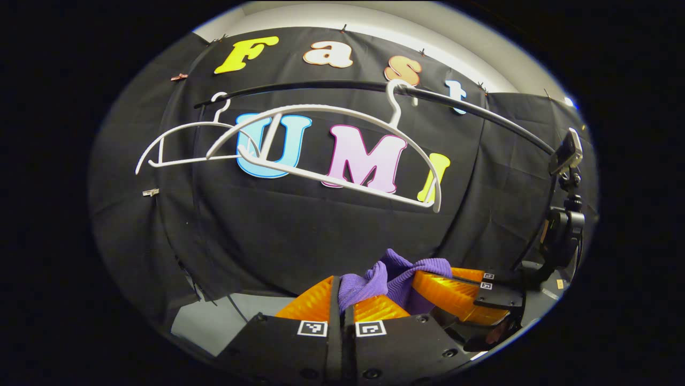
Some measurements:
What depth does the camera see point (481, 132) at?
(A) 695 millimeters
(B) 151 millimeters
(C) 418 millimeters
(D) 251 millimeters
(A) 695 millimeters
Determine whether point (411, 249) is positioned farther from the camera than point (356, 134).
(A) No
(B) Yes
(B) Yes
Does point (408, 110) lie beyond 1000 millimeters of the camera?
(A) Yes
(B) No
(B) No
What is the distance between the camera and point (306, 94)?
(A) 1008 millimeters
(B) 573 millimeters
(B) 573 millimeters
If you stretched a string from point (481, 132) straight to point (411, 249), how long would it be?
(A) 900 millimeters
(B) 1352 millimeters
(A) 900 millimeters
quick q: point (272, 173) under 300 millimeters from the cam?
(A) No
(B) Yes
(A) No
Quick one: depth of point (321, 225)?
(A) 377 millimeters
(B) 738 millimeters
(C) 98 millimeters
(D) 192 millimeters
(B) 738 millimeters
